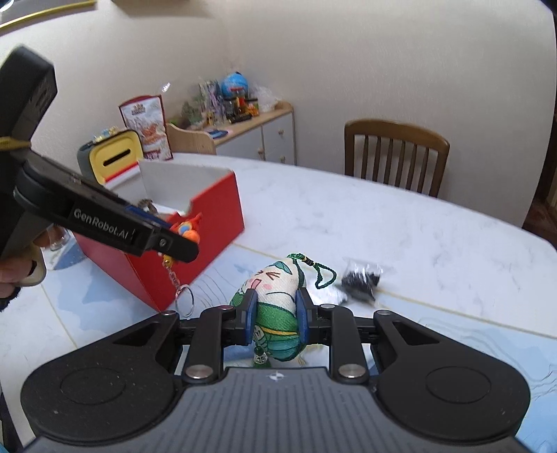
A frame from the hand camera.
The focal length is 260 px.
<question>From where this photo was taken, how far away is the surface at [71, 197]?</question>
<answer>Depth: 9.4cm.</answer>
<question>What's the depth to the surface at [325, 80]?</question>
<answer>102.6cm from the camera.</answer>
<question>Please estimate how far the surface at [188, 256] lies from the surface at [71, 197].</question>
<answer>approx 9.3cm</answer>
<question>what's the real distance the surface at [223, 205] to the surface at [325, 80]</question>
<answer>approx 96.7cm</answer>
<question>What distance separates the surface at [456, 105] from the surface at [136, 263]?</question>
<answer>~119.0cm</answer>
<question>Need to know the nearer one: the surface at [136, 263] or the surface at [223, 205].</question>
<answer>Pretty sure it's the surface at [136, 263].</answer>
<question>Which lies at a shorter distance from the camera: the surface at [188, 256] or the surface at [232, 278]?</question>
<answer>The surface at [188, 256] is nearer.</answer>
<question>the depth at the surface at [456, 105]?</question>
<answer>79.2cm.</answer>
